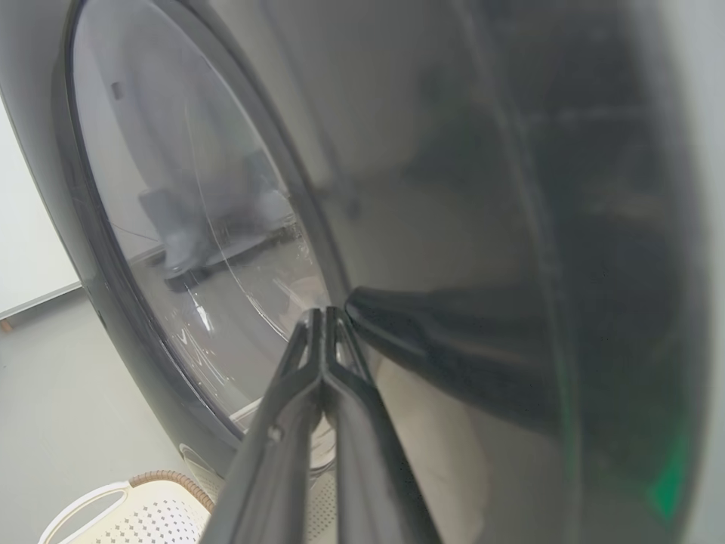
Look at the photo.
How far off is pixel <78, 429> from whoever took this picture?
I'd say 64.8cm.
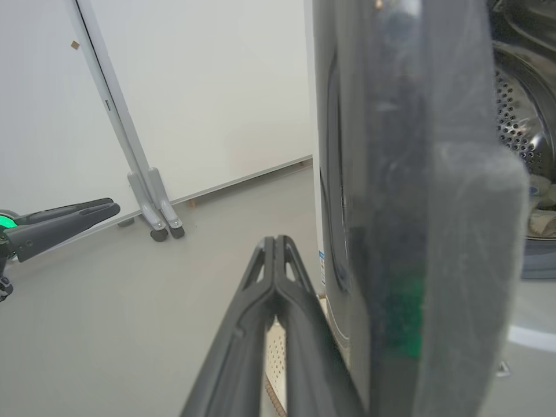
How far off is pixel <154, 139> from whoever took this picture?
I'd say 109.8cm.
